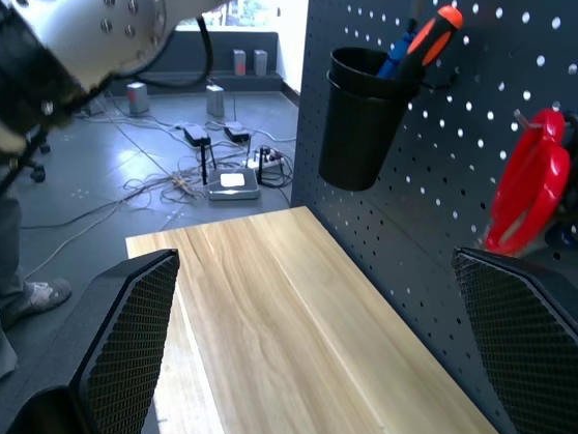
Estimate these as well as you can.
Q: Checking: how far is the surface at [354, 306] from the surface at [490, 48], in cm? No need to be exact. Return JSON.
A: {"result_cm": 32}
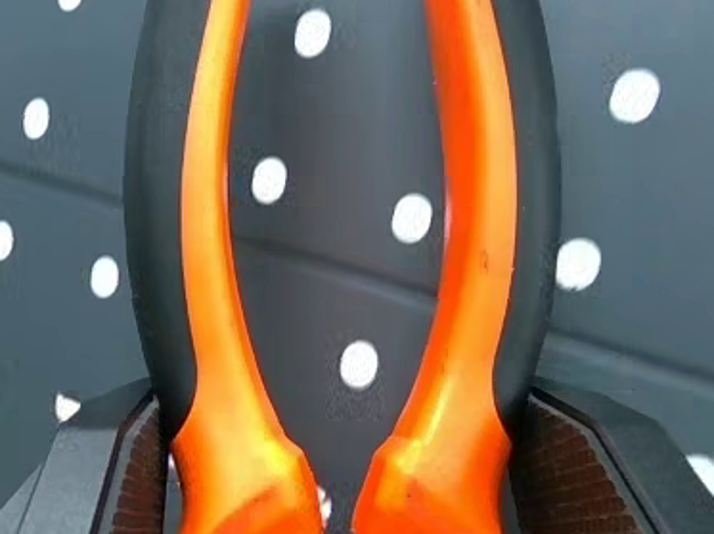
Q: Checking: how far is the surface at [23, 140] from the surface at [387, 2], in cm? No need to be exact. Return JSON.
A: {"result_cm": 7}
